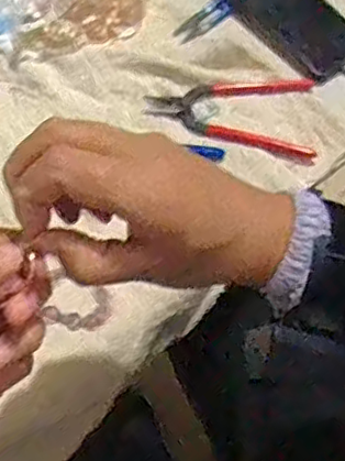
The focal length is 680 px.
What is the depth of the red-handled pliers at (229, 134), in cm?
58.6
